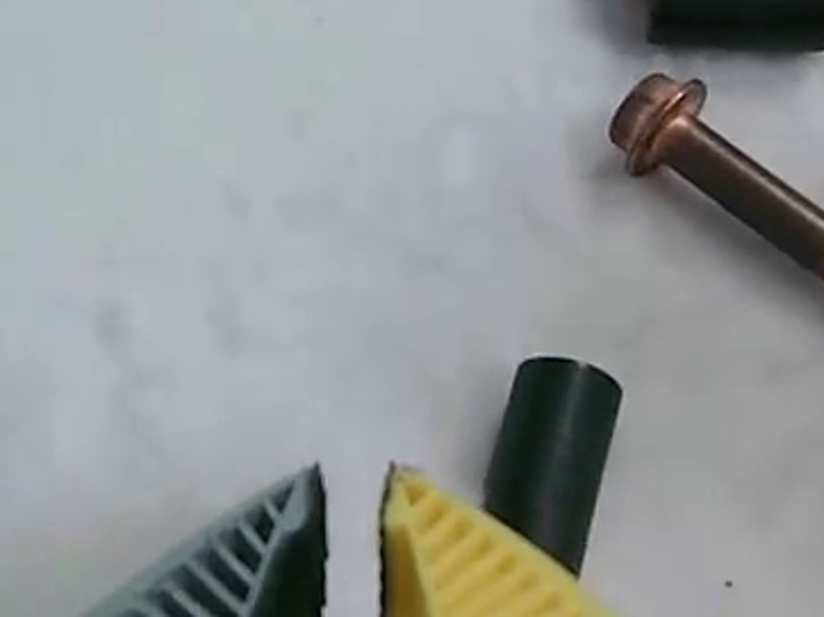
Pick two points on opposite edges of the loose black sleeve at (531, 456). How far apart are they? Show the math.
Actual span ≈ 1.7 cm
Edge pixels: (494, 447), (601, 473)
Span in the image = √((601 - 494)² + (473 - 447)²) = 110 px
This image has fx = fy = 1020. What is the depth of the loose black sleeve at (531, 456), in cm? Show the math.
Distance from the camera = focal length × actual span / span in the image = 1020 × 1.7 / 110 = 15.8 cm
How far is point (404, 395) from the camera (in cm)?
18.3
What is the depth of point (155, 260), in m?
0.205
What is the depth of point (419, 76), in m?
0.216
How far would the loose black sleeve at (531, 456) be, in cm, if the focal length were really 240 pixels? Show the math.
Distance from the camera = focal length × actual span / span in the image = 240 × 1.7 / 110 = 3.7 cm
